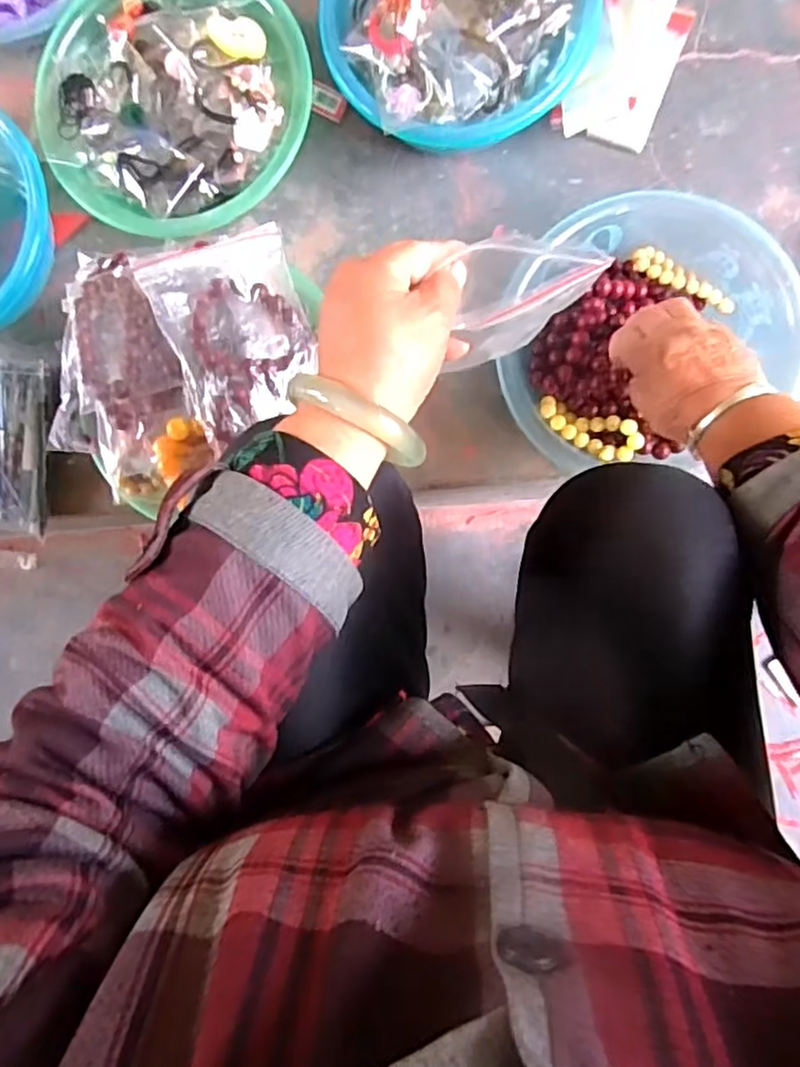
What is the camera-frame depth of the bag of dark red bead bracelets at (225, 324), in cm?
49.8
